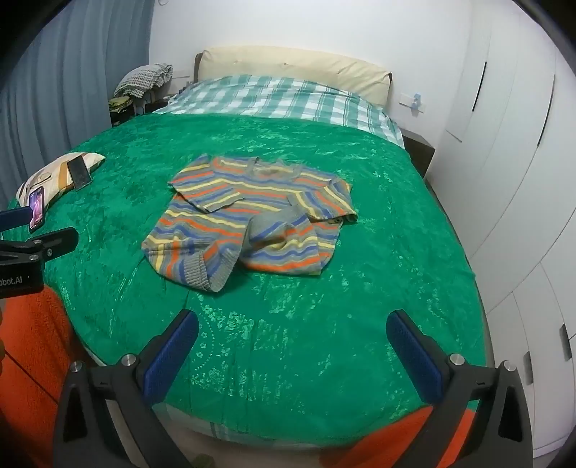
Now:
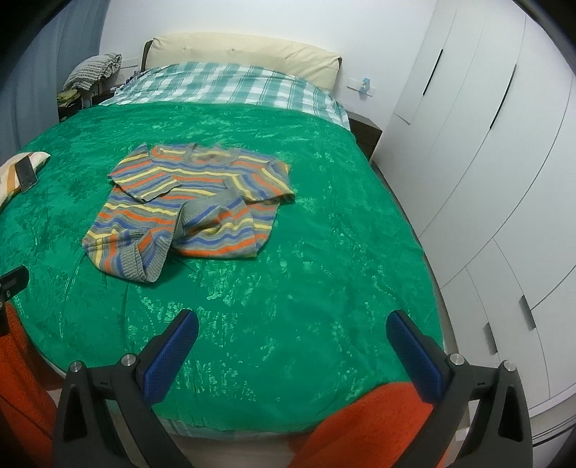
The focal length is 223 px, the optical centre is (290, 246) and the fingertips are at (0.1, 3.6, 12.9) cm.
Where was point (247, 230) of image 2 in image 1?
[312, 248]
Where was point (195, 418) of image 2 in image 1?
[240, 424]
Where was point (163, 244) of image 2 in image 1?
[230, 257]
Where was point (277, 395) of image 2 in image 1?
[326, 409]
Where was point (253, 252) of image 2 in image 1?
[317, 270]
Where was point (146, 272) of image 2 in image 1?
[209, 281]
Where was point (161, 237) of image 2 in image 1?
[227, 249]
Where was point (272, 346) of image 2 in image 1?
[329, 362]
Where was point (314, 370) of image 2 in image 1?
[365, 388]
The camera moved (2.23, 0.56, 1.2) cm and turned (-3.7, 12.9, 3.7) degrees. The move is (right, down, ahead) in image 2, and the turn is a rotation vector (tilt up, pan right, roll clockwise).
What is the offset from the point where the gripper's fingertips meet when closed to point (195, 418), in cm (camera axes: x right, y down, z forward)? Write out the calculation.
Match in image 1: (240, 424)
Lens distortion: too large to triangulate
Depth ≈ 18.9 cm
Right of the camera ≈ -11.5 cm
Down from the camera ≈ 20.7 cm
From the fingertips = (right, down, depth) - fingertips = (-11.5, 20.7, 18.9) - (0.1, 3.6, 12.9) = (-11.6, 17.1, 6.0) cm
If I closed now, would that point be between the fingertips? no
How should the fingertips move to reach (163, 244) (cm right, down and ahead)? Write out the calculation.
Match in image 1: (230, 257)
Lens distortion: too large to triangulate
Depth ≈ 27.3 cm
Right of the camera ≈ -17.7 cm
Down from the camera ≈ -0.3 cm
From the fingertips = (right, down, depth) - fingertips = (-17.7, -0.3, 27.3) - (0.1, 3.6, 12.9) = (-17.8, -3.9, 14.4) cm
If I closed now, would that point be between the fingertips? no
